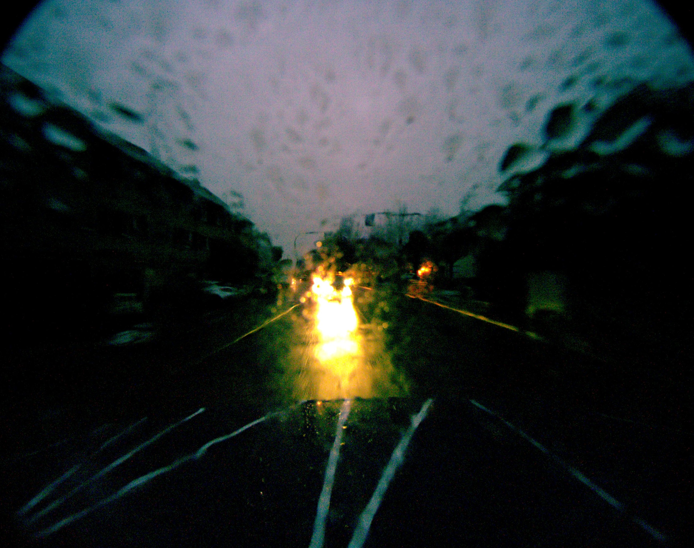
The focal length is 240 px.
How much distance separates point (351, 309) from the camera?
12.6m

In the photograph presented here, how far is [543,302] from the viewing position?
22.4 feet

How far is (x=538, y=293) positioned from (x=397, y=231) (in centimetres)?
1953

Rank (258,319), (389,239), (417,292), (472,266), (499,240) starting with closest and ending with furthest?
(499,240), (258,319), (417,292), (389,239), (472,266)

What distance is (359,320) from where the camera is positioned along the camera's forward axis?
933 centimetres

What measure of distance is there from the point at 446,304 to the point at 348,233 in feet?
95.4

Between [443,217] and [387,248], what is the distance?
40.4 ft

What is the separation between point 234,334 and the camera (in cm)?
743

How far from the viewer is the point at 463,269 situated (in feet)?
133

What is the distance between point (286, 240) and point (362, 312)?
15680 mm

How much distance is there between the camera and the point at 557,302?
6376 millimetres

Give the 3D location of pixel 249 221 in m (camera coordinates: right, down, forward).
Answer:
(-11.50, -6.41, 28.50)

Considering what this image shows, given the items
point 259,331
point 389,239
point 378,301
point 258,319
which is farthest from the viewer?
point 389,239

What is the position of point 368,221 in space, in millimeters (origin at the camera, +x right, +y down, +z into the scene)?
(1571, -4339, 19328)

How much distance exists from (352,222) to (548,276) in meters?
35.8

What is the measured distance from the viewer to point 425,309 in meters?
11.7

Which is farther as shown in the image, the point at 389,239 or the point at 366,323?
the point at 389,239

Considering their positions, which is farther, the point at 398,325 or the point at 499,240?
the point at 499,240

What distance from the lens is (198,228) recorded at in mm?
18543

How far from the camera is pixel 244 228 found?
27.3 m

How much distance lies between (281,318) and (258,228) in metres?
22.9

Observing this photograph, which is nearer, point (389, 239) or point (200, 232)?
point (200, 232)

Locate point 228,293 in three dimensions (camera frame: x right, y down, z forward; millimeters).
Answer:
(-6025, 825, 12264)
